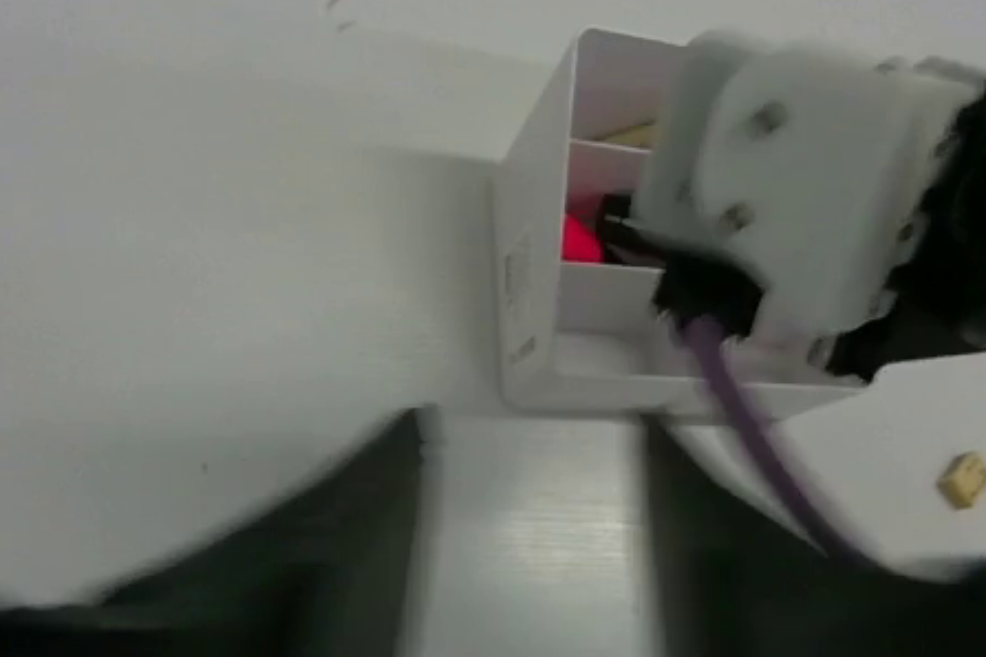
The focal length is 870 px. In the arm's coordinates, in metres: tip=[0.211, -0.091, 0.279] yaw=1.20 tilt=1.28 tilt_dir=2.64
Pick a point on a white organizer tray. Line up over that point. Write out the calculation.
White organizer tray: pixel (587, 347)
Going straight down, the gripper lands at: (316, 579)
Gap right in the image: about 0.133 m
Gap up in the image: about 0.127 m
Image right, in the arm's axes = (cos(yaw), sin(yaw)) = (cos(1.20), sin(1.20)) = (0.362, 0.932)
Image up, in the arm's axes = (-sin(yaw), cos(yaw)) = (-0.932, 0.362)
Move = gap right * image right + gap up * image up = 0.133 * (0.362, 0.932) + 0.127 * (-0.932, 0.362) = (-0.070, 0.170) m
Goal = tip + move = (0.211, -0.091) + (-0.070, 0.170) = (0.141, 0.079) m
Length of the move = sqrt((-0.070)^2 + 0.170^2) = 0.184 m
Lined up before moving (within 0.02 m)? 0.184 >= 0.02, so no
